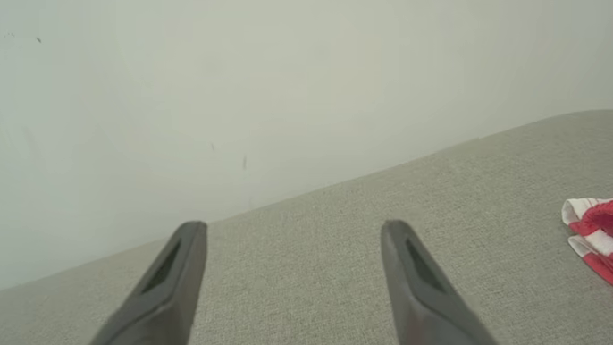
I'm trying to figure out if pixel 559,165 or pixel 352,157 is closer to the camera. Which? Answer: pixel 559,165
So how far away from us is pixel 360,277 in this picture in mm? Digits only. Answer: 305
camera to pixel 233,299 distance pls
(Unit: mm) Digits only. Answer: 325
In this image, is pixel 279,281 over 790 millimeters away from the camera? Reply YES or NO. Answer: NO
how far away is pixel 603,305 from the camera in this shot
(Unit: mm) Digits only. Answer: 234
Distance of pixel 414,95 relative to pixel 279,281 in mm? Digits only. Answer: 368
